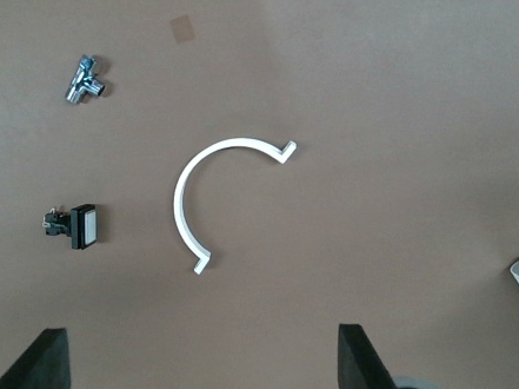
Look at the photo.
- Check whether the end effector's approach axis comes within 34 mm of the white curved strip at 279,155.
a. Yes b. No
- b. No
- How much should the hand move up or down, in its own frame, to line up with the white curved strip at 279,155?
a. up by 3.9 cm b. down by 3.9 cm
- a. up by 3.9 cm
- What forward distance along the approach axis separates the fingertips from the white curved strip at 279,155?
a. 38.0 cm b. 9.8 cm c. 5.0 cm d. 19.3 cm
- a. 38.0 cm
